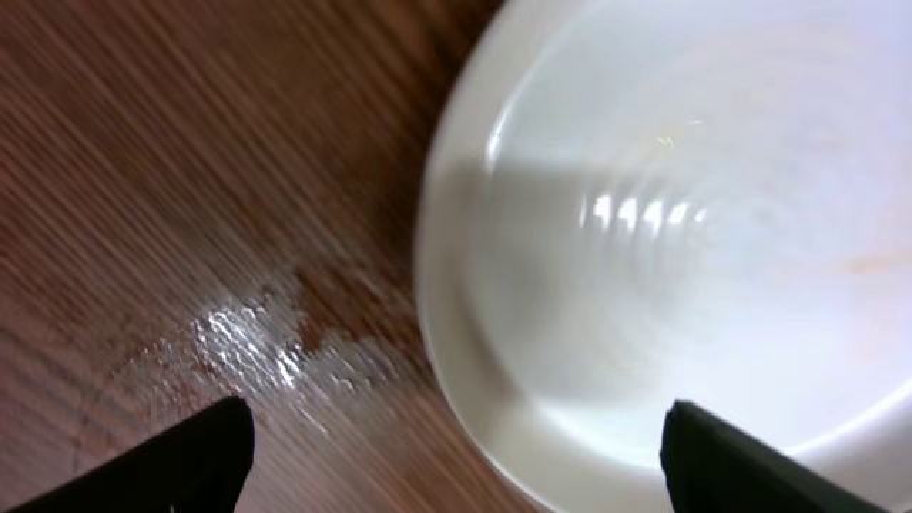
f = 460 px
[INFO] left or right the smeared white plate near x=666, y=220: right
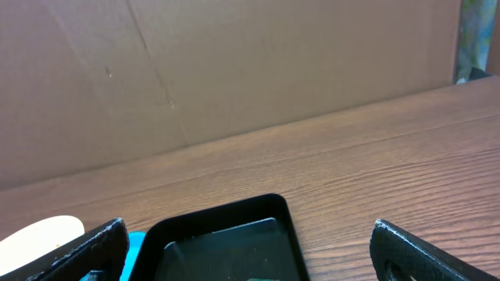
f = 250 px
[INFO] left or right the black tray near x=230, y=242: left
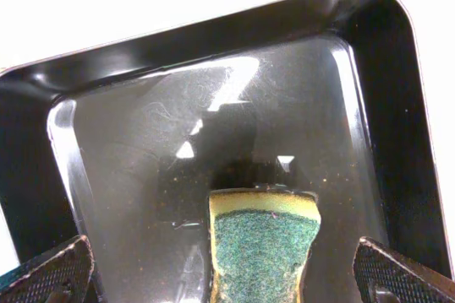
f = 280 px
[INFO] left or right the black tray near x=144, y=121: left
